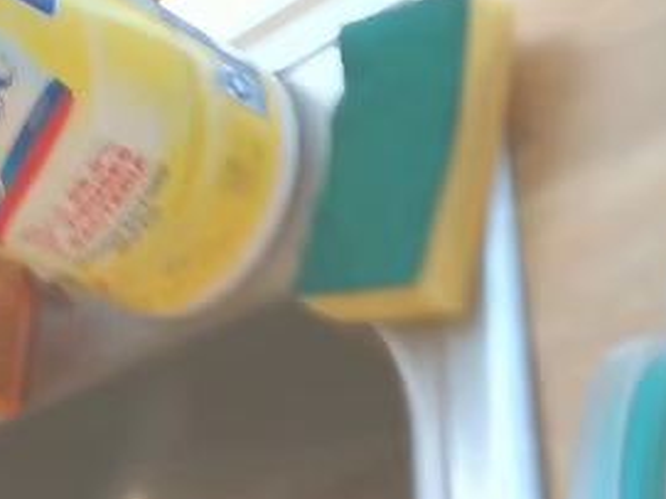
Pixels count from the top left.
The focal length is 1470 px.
sensor-to-point at 305,271 distance: 47.8 centimetres
estimated 3D distance, the point at 116,261 to the point at 305,271: 7.3 centimetres
camera range to the point at 546,52: 48.0 centimetres
the point at 185,55 depth estimate: 50.2 centimetres
distance from camera to the point at 116,261: 50.7 centimetres
